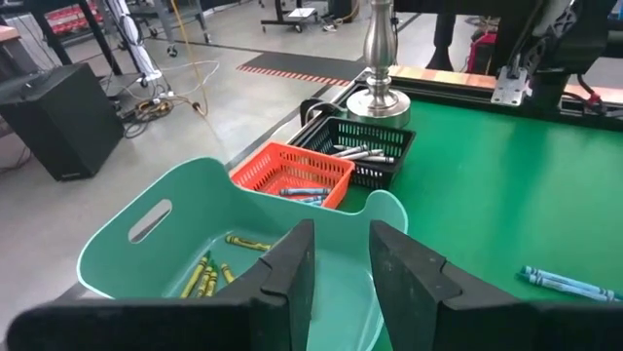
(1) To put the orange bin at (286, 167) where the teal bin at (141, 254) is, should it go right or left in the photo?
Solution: left
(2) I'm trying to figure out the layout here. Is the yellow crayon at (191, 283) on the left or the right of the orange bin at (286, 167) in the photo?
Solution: left
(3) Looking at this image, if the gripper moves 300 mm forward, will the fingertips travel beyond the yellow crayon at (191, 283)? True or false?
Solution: true
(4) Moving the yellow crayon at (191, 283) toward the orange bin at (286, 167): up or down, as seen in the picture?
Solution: up
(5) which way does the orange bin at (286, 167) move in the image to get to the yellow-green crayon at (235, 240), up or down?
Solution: down
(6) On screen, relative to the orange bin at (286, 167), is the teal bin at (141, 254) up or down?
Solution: down
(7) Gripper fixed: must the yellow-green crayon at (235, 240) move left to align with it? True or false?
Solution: false
